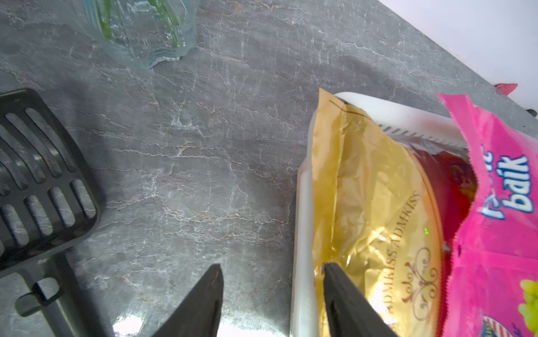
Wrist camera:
Determine whether the gripper is lined up with the white basket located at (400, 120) to a tolerance of 0.05 m.
1. Yes
2. No
Answer: 2
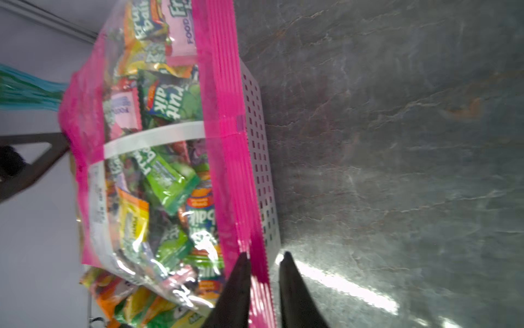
Determine whether the gripper is lined up with the pink bag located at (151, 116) to a tolerance of 0.05 m.
1. Yes
2. No
Answer: 2
